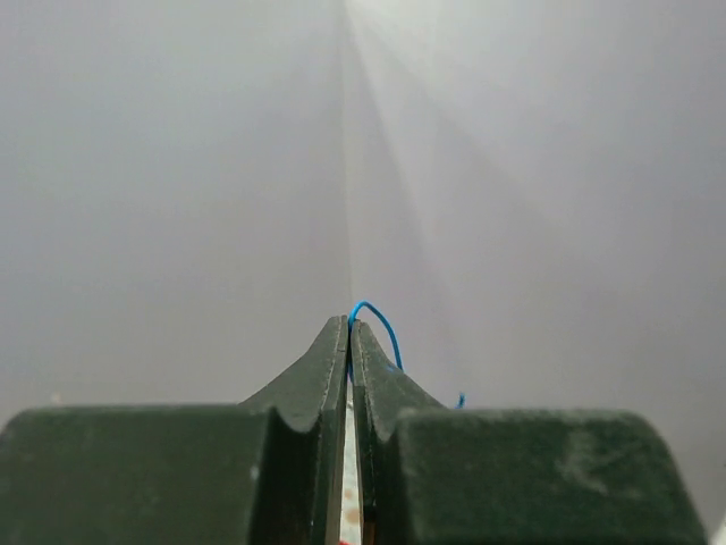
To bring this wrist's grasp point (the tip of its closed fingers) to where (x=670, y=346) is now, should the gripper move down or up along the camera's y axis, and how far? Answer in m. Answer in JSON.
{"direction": "down", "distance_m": 0.091}

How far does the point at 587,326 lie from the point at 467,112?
418mm

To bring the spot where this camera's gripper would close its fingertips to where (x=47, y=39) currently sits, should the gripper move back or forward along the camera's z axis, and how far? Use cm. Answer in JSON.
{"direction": "forward", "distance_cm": 36.4}

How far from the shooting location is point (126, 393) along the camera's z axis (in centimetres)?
69.6

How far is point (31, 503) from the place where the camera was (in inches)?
1.16

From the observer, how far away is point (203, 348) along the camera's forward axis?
0.797 m

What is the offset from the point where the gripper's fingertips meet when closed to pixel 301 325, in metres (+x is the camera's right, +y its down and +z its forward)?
(-0.117, 0.091, 0.849)

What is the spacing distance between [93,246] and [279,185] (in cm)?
35.6

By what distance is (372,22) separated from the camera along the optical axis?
819 millimetres

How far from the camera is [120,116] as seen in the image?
1.967 ft

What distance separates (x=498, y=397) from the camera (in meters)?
0.914

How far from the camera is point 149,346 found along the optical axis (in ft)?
2.332

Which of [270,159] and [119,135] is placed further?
[270,159]

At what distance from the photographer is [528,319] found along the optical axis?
822 mm

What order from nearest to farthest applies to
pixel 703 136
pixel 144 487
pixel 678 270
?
1. pixel 144 487
2. pixel 703 136
3. pixel 678 270

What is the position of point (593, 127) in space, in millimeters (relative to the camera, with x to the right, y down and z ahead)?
(351, -218, 645)

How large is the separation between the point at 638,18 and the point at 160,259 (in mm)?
742

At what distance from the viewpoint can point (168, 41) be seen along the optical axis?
62.8cm

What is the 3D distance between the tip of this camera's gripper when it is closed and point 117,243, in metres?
0.597

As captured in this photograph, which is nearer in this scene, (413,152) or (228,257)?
(228,257)

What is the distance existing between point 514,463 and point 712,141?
71.9cm

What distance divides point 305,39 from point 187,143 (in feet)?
1.066

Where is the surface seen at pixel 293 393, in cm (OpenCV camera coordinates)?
(-1.2, 2.2, 8.5)

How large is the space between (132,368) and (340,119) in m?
0.634

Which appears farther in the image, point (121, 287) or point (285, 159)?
point (285, 159)

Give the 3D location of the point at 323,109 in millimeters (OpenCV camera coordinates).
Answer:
(-62, -341, 907)

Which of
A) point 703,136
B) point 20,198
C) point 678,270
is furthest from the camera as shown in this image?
point 678,270
